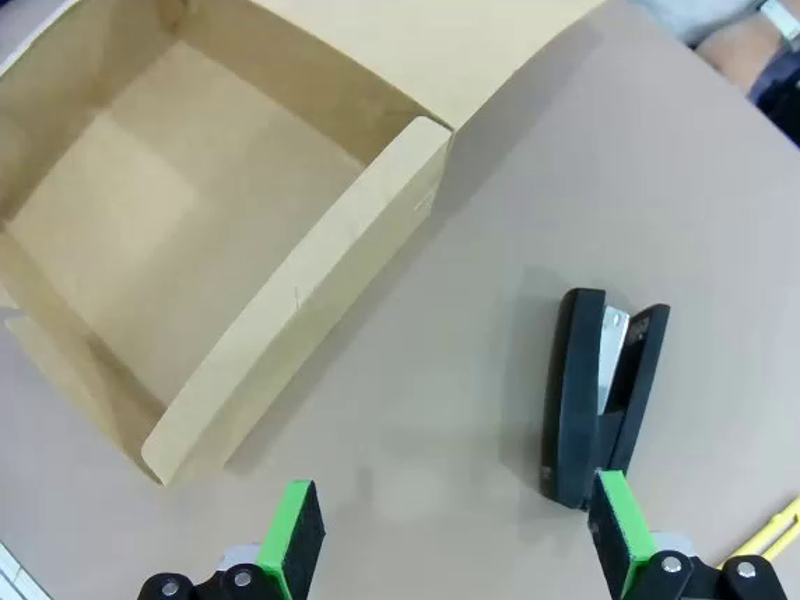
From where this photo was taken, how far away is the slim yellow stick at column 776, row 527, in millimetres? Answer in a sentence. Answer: From the lens, the slim yellow stick at column 776, row 527 is about 278 mm away.
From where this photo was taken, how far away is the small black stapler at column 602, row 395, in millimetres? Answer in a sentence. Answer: From the lens, the small black stapler at column 602, row 395 is about 255 mm away.
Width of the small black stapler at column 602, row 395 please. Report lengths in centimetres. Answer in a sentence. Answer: The small black stapler at column 602, row 395 measures 5.3 cm across.
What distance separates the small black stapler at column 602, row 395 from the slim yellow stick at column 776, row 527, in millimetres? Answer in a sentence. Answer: The distance of the small black stapler at column 602, row 395 from the slim yellow stick at column 776, row 527 is about 175 mm.
